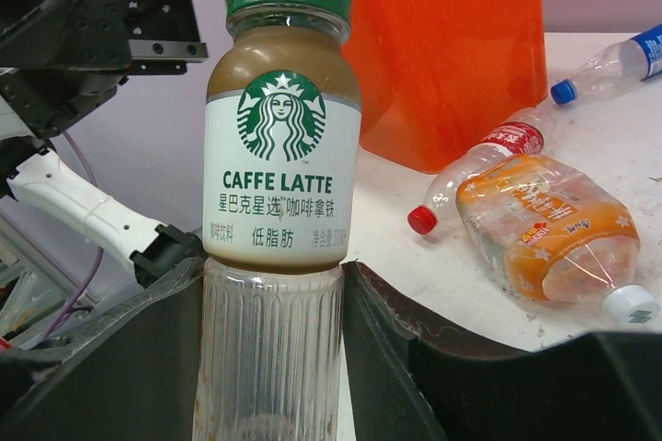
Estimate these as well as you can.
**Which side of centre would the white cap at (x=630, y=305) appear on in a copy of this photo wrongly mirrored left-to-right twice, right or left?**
right

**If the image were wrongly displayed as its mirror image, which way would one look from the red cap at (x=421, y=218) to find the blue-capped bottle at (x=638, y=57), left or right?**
left

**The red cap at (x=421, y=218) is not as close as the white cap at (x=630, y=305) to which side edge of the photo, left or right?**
right

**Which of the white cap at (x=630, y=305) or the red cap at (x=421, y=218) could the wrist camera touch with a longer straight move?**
the red cap

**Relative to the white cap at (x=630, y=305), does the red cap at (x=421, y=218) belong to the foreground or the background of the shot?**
the background

